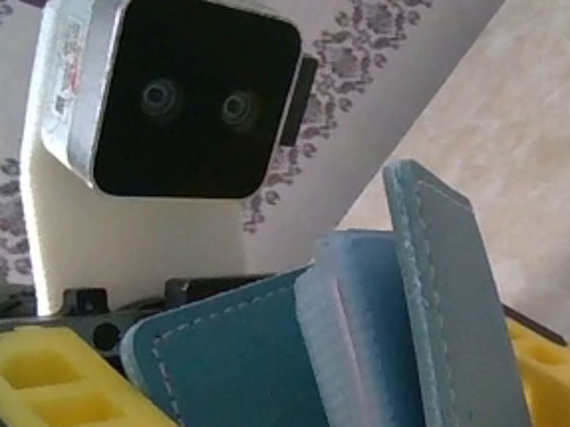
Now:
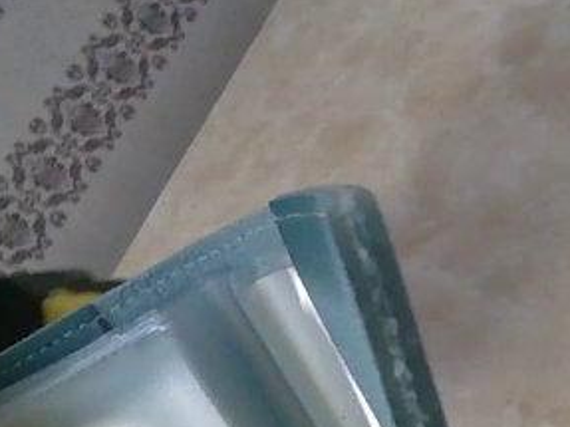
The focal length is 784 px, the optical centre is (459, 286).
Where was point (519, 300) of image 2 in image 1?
out of view
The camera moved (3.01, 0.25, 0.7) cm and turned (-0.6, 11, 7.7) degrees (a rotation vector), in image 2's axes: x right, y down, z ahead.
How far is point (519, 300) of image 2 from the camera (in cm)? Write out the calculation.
Match in image 1: out of view, so can't triangulate
Depth by eye ≈ 39.5 cm
